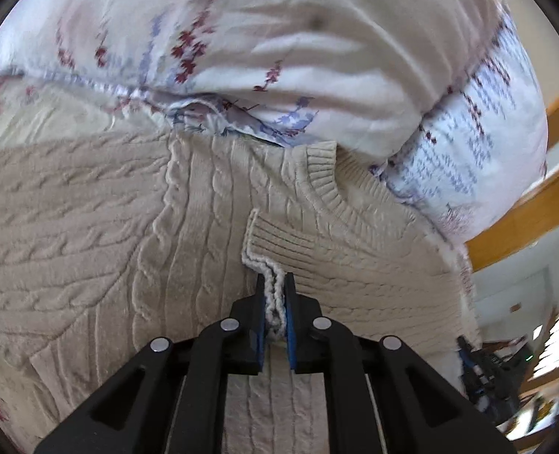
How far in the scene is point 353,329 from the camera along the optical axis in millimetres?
144

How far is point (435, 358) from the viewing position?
7.73 inches

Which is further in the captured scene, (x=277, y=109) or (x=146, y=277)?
(x=277, y=109)

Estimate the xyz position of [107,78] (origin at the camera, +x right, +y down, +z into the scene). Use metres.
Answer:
(-0.125, -0.108, 0.102)

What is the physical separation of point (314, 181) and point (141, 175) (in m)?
0.128

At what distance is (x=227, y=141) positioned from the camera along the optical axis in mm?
151

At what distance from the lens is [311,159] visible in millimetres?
169

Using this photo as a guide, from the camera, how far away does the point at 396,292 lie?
0.194m

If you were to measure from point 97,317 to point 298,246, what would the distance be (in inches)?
4.78

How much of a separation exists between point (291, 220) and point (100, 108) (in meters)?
0.168

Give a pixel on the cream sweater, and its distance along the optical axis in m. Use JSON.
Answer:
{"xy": [92, 242], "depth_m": 0.073}

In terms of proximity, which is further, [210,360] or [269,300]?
[269,300]

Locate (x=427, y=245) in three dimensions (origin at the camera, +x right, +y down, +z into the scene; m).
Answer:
(0.233, 0.030, 0.302)

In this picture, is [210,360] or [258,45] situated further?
[258,45]

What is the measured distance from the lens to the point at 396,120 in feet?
0.558

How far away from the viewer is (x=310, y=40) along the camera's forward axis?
0.339 ft

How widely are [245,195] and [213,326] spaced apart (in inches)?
3.29

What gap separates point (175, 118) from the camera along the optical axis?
5.63 inches
